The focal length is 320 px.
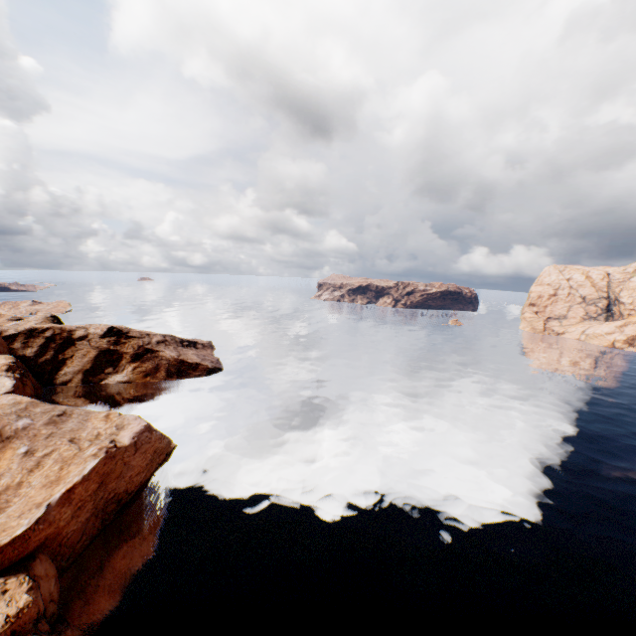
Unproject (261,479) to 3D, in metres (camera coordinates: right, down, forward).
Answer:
(-6.10, 17.55, 34.56)

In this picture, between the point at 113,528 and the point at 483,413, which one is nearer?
the point at 113,528

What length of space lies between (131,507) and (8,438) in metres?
12.2

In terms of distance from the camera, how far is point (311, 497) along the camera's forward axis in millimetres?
32281

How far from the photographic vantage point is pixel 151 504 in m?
30.3

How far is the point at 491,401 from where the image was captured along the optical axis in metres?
58.2

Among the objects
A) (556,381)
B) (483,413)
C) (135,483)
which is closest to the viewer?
(135,483)

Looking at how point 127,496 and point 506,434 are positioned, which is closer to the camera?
point 127,496

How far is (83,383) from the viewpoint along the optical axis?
5656cm

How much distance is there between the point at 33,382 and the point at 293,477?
42689 mm

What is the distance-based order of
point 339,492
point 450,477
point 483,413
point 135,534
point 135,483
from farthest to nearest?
point 483,413 > point 450,477 > point 339,492 > point 135,483 > point 135,534

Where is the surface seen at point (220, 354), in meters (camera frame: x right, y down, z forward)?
(-24.12, 8.94, 78.38)

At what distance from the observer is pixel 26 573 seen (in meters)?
19.0

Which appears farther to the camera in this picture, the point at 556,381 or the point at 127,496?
the point at 556,381

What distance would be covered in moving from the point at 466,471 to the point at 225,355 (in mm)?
57555

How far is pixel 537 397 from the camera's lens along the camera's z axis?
61094 millimetres

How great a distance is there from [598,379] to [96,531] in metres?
96.6

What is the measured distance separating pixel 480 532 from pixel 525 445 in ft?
67.2

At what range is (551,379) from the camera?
7244 cm

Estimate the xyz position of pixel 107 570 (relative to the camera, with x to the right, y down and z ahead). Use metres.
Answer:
(-15.74, 18.94, 23.81)

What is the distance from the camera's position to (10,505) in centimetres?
2284

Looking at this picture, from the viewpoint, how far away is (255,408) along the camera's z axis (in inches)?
1998

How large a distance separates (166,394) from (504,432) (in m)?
54.3
